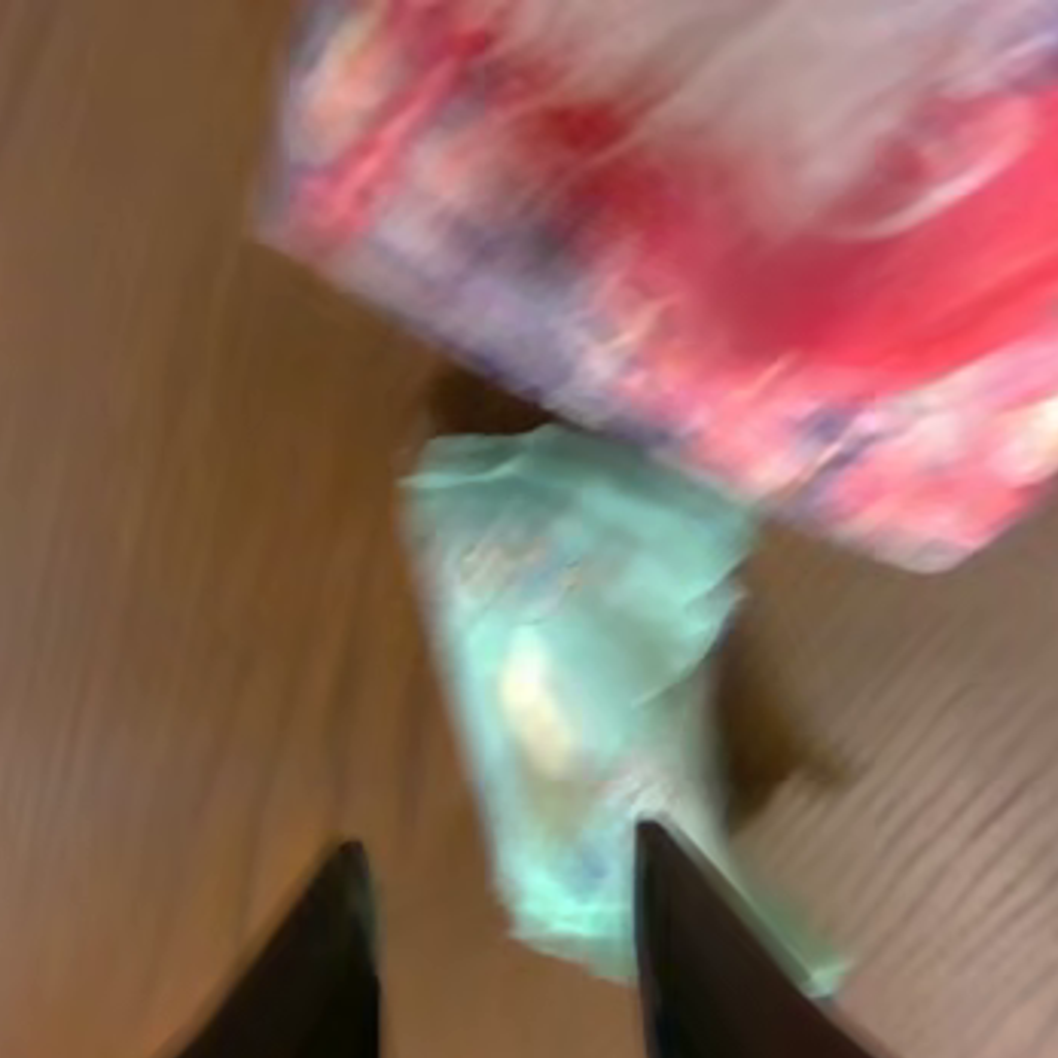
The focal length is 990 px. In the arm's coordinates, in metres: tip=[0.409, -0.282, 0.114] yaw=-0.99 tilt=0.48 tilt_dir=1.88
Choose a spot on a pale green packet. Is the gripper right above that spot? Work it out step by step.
Pale green packet: pixel (577, 547)
Where the gripper would land: (701, 618)
Offset right in the picture ~ -0.023 m
Offset up in the picture ~ 0.008 m
Picture right, in the arm's axes = (cos(yaw), sin(yaw)) = (cos(-0.99), sin(-0.99)) = (0.549, -0.836)
Picture up, in the arm's axes = (-sin(yaw), cos(yaw)) = (0.836, 0.549)
Move = offset right * picture right + offset up * picture up = -0.023 * (0.549, -0.836) + 0.008 * (0.836, 0.549) = (-0.006, 0.024) m
New position = tip + move = (0.409, -0.282) + (-0.006, 0.024) = (0.403, -0.258) m
Length of the move = sqrt((-0.006)**2 + 0.024**2) = 0.025 m
Lined up (within 0.02 m)? 0.025 >= 0.02, so no
